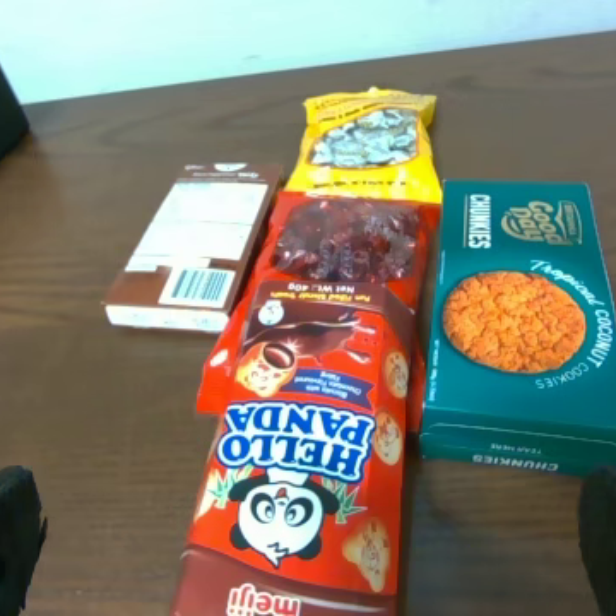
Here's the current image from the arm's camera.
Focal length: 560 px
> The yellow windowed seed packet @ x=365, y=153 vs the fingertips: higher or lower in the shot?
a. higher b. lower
a. higher
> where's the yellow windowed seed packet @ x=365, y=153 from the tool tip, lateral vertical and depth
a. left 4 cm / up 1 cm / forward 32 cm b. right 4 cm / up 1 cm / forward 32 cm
b. right 4 cm / up 1 cm / forward 32 cm
